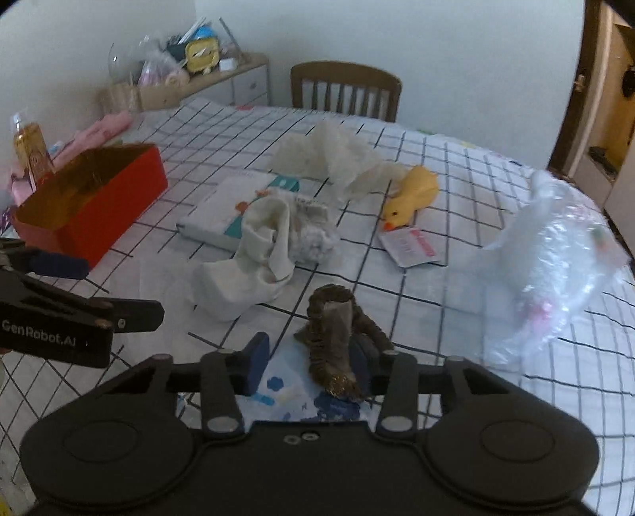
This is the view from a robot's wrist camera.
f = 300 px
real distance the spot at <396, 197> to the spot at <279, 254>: 0.162 m
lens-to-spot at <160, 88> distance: 0.621 m
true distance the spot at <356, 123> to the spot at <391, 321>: 0.423 m
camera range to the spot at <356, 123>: 0.504 m
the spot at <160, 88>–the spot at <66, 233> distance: 0.639 m
